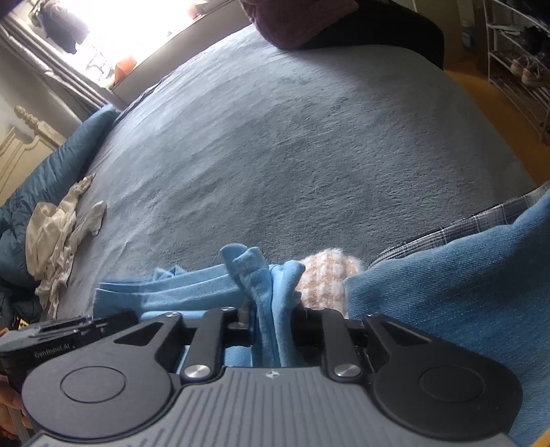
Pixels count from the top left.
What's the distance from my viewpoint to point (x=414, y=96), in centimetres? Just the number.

31.8

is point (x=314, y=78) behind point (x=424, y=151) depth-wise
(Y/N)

Y

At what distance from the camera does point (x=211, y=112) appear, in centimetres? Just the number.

57.3

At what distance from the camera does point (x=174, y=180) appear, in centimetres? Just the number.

50.4

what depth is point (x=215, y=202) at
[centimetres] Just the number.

40.1

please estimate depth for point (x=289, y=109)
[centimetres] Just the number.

42.6

